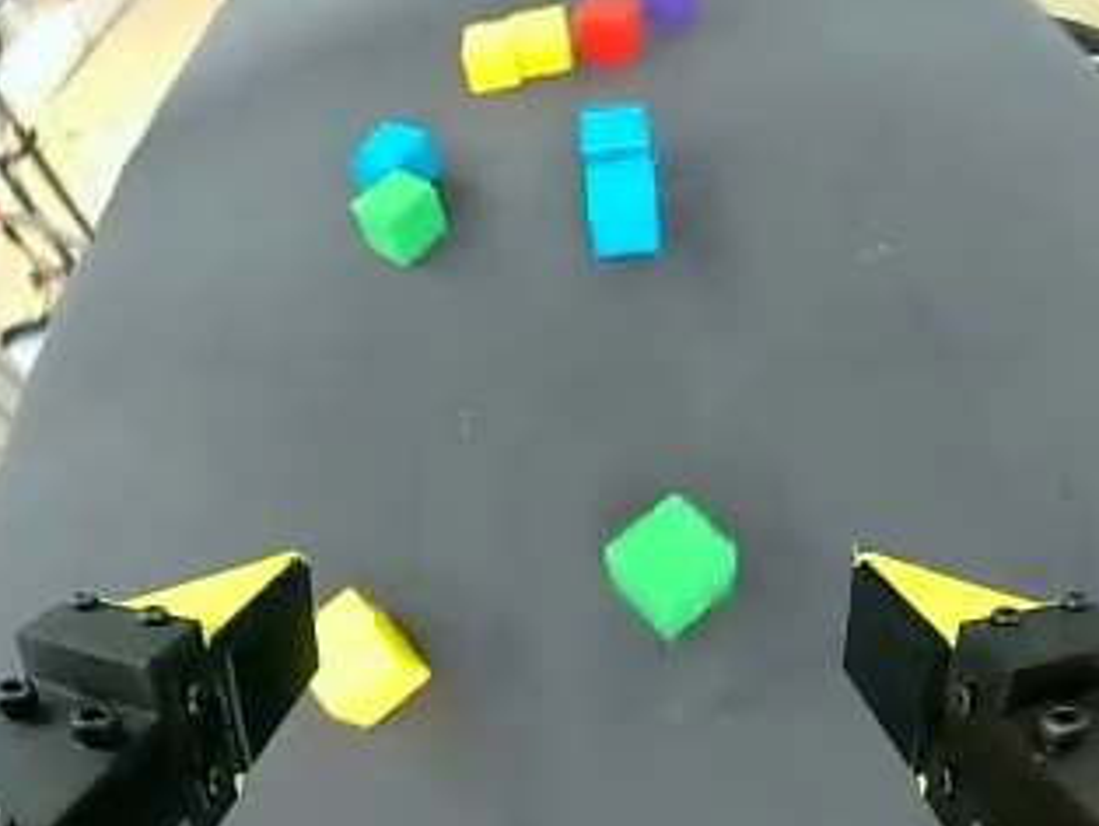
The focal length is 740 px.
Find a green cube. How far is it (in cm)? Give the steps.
Location: (673, 561)
Edges: (632, 603), (711, 523)
Apparent size = √((711 - 632)² + (603 - 523)²) = 112 px
Actual size ≈ 3.4 cm
Distance from the camera = focal length · actual size / apparent size = 740 · 3.4 / 112 = 22.5 cm
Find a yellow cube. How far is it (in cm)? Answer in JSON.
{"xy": [369, 673], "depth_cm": 19.6}
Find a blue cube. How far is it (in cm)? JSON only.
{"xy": [393, 148], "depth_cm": 36.0}
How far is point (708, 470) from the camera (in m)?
0.264
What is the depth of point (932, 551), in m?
0.232
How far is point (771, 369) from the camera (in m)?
0.289
